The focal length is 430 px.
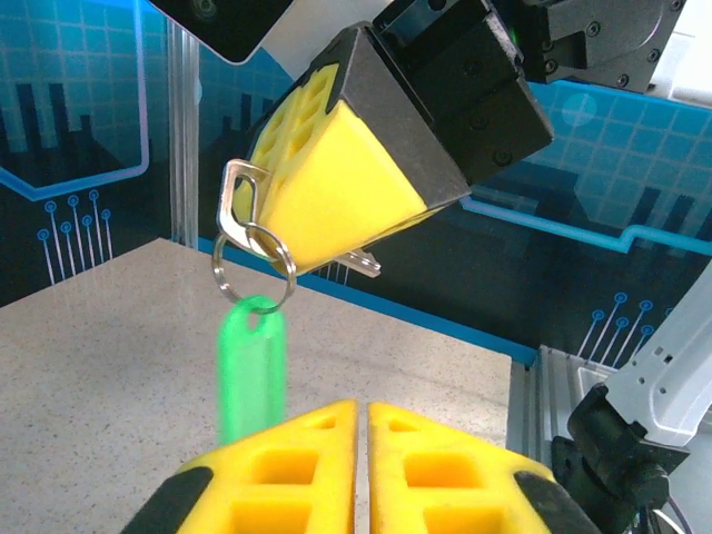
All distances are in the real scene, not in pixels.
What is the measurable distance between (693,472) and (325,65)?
0.692m

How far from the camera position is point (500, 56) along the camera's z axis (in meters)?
0.134

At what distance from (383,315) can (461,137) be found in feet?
2.012

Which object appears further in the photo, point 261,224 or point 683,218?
point 683,218

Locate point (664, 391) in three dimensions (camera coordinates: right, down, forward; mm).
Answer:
(261, 105, 362)

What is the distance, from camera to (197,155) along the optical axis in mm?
840

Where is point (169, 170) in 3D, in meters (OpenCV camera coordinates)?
(-0.362, -0.186, 0.838)

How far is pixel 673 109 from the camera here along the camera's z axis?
0.552 meters

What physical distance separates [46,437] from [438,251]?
58.7 cm

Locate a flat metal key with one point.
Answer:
(229, 205)

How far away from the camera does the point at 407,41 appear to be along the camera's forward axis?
0.472 ft

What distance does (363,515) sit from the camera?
0.420 m

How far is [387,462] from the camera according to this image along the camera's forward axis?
6.5 cm

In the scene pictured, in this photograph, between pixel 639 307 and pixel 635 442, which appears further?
pixel 639 307

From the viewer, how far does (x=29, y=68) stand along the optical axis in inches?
21.88

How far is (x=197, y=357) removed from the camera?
0.582m

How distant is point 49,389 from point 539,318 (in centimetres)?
70.1

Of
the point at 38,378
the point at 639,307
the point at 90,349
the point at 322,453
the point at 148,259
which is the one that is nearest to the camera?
the point at 322,453
